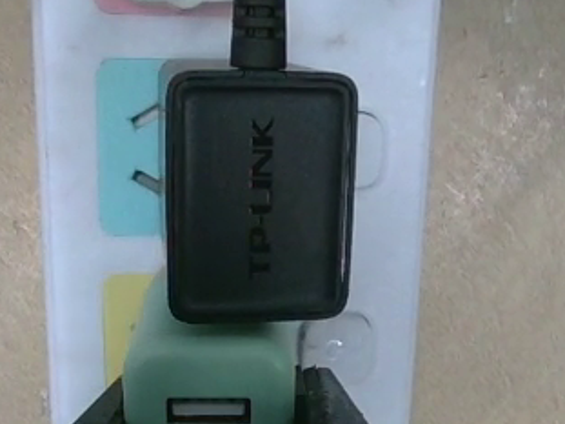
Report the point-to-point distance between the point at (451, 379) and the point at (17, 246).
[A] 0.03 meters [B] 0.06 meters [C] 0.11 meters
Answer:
[C] 0.11 meters
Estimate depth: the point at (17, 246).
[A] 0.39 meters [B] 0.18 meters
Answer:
[B] 0.18 meters
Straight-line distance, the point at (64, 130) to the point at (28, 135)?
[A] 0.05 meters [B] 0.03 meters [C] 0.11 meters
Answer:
[B] 0.03 meters
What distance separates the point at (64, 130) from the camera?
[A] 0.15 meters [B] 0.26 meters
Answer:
[A] 0.15 meters
